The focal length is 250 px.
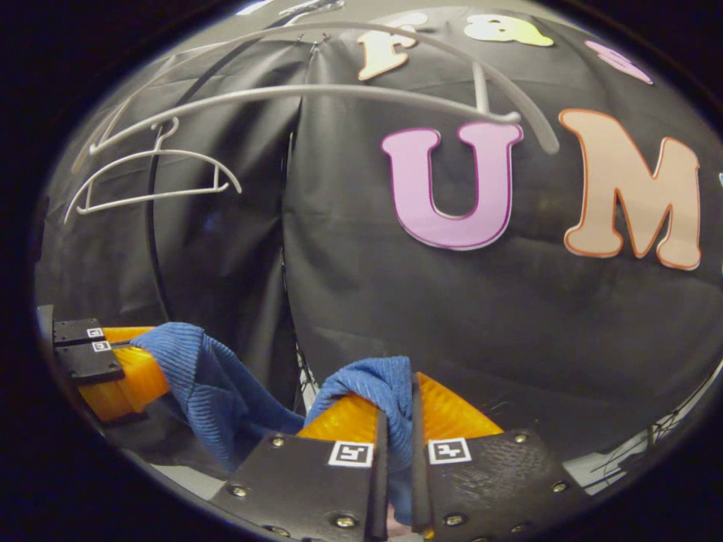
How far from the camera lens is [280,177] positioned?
0.618 m

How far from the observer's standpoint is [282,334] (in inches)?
27.49

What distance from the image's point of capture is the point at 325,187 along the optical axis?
583mm

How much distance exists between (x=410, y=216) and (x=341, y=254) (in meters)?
0.203

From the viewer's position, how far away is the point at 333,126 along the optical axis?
0.547 m

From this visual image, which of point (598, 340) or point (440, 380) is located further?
point (440, 380)

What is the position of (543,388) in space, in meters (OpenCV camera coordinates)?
(0.369, 0.283, 0.337)

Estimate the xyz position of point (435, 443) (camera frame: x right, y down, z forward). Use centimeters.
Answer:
(2.2, 6.6, 5.8)

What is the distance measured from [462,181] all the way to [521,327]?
33.3cm

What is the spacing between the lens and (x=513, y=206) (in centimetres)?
34.0

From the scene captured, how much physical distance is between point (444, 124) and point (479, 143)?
0.297 feet

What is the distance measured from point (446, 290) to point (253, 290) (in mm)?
500

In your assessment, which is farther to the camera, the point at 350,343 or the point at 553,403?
the point at 350,343

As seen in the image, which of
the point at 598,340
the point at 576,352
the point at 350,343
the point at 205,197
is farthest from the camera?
the point at 350,343

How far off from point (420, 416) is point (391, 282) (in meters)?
0.442

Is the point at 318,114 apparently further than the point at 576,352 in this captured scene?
Yes

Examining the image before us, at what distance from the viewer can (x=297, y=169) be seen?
2.026 feet

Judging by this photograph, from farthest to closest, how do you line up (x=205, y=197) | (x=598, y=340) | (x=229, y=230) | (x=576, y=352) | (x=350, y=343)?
(x=350, y=343)
(x=229, y=230)
(x=205, y=197)
(x=576, y=352)
(x=598, y=340)

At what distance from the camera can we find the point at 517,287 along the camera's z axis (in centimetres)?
36.0

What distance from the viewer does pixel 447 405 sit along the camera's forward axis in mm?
91

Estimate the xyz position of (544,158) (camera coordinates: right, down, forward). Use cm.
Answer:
(29.6, -22.3, 27.5)

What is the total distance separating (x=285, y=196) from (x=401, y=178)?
0.362 meters

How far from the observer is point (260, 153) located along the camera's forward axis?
533mm
